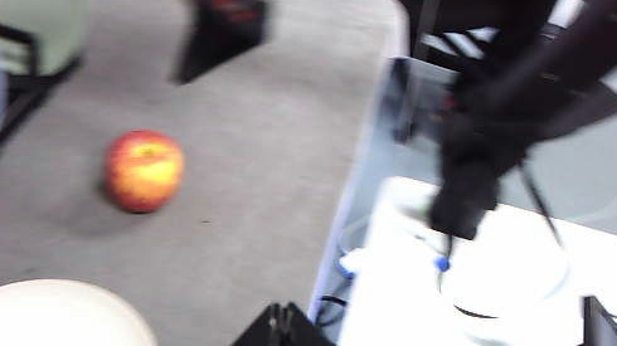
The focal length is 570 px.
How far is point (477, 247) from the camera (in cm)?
60.3
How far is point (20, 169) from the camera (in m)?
0.595
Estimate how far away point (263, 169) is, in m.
0.637
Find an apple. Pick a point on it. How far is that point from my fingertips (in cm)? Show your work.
Where the fingertips would meet: at (280, 322), depth ≈ 13.3 cm
Apple: at (144, 165), depth ≈ 53.6 cm
Forward = object depth - fingertip depth = 53.6 - 13.3 = 40.3 cm
Right of the fingertips ≈ -12.8 cm
Down from the fingertips ≈ -6.6 cm
Straight-line distance = √(forward² + right² + down²) = √(40.3² + (-12.8)² + (-6.6)²) = 42.8 cm
